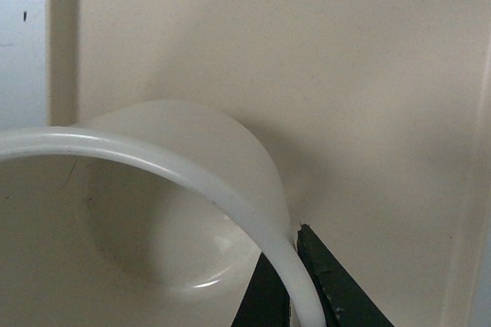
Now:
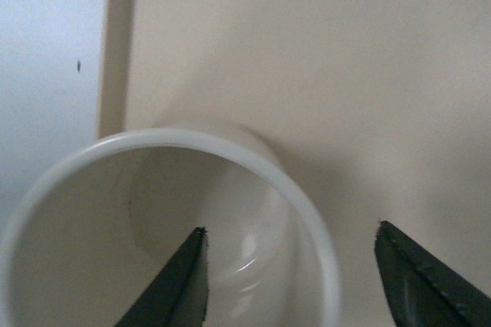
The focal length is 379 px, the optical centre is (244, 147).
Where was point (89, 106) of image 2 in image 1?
[38, 58]
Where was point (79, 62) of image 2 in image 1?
[24, 11]
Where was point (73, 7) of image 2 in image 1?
out of view
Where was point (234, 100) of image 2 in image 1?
[190, 45]
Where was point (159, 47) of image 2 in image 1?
out of view
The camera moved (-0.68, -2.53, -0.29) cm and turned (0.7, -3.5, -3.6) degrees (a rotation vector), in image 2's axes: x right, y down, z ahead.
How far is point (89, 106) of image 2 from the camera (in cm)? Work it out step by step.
Match in image 1: (38, 58)
Lens distortion: small
With the camera's turn undone = (38, 58) rotated by (-0.7, 3.5, 3.6) degrees = (73, 54)
Shift in y = 54 − 106 = -52 px
Pixels from centre = 54 − 147 = -93 px
Depth = (focal length × move down − pixels from centre × move ahead) ÷ shift = (379 × (-2.53) − (-93) × (-0.29)) ÷ (-52) = (-958.87 − 26.97) ÷ (-52) = -985.84 ÷ (-52) = 19.0 cm
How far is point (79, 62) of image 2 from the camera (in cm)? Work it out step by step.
Match in image 1: (24, 11)
Lens distortion: small
With the camera's turn undone = (24, 11) rotated by (-0.7, 3.5, 3.6) degrees = (63, 8)
Shift in y = 8 − 62 = -54 px
Pixels from centre = 8 − 147 = -139 px
Depth = (focal length × move down − pixels from centre × move ahead) ÷ shift = (379 × (-2.53) − (-139) × (-0.29)) ÷ (-54) = (-958.87 − 40.31) ÷ (-54) = -999.18 ÷ (-54) = 18.5 cm
